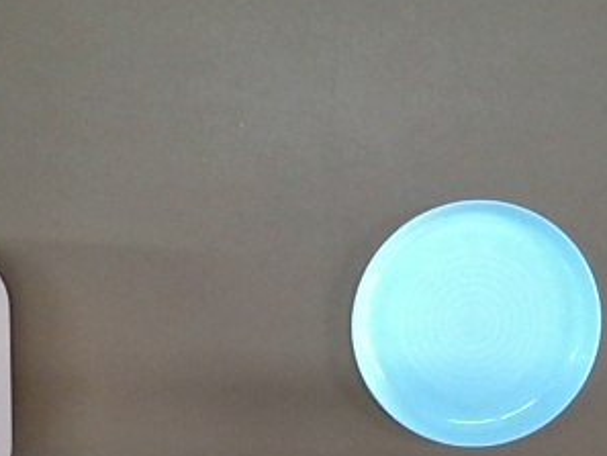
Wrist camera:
**Question:** Fingers open to 9cm. Is the light blue plate near (x=475, y=324) too wide for them?
**Answer:** yes

**Question:** Keeping the camera still, which direction would the light blue plate near (x=475, y=324) have to move to be centred left-to-right in the image? Answer left or right.
**Answer:** left

